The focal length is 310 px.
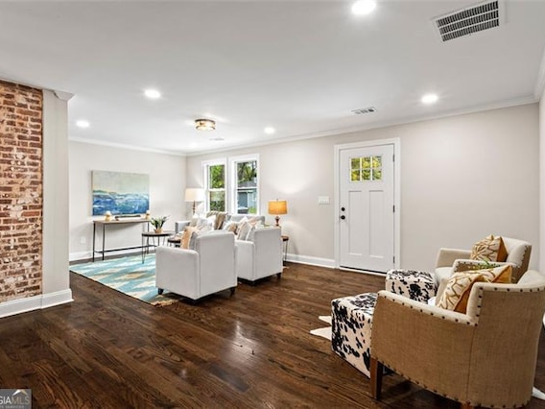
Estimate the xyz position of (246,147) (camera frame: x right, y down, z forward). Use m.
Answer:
(-0.57, -1.24, 6.77)

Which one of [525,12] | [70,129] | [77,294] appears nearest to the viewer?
[525,12]

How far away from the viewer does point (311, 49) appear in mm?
2578

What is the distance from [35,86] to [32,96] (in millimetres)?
109

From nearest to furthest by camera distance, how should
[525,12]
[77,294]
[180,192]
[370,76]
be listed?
[525,12] < [370,76] < [77,294] < [180,192]

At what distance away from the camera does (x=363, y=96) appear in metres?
3.70

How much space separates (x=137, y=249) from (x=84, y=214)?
4.33 ft

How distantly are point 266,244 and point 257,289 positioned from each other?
66 cm

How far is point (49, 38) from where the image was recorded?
2.47 metres

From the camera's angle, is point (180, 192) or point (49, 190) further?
point (180, 192)

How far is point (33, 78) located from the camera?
3203mm

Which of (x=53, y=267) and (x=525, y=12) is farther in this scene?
(x=53, y=267)

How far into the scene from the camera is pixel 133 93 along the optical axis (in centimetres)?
368

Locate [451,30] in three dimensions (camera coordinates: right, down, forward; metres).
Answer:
(1.33, -1.29, 2.27)

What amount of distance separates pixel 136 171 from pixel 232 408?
20.8ft

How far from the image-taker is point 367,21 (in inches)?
85.6

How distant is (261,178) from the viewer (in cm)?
649

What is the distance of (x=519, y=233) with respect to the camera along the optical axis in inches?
149

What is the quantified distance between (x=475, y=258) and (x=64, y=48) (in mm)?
4111

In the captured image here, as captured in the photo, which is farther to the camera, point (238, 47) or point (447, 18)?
point (238, 47)

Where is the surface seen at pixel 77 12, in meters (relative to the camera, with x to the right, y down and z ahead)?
(-1.32, -1.29, 2.12)

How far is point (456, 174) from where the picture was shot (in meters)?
4.22

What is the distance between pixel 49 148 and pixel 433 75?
417 centimetres
